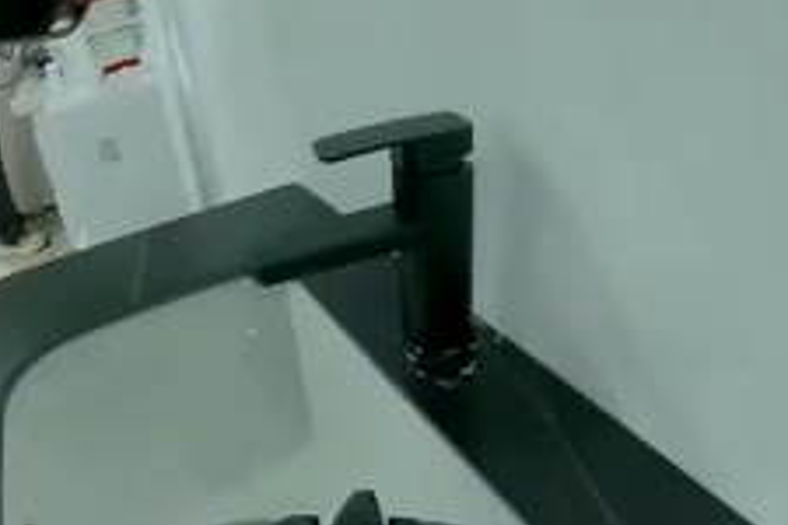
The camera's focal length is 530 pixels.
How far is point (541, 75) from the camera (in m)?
0.301
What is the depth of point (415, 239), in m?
0.343
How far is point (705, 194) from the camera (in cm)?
23.4
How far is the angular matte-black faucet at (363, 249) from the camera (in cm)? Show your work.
Real span ≈ 12.9 cm
Opposite edges: (278, 251), (470, 247)
Span in pixels = √((470 - 278)² + (251 - 247)²) = 192 px
Distance = focal length × real span / span in pixels = 530 × 12.9 / 192 = 35.6 cm
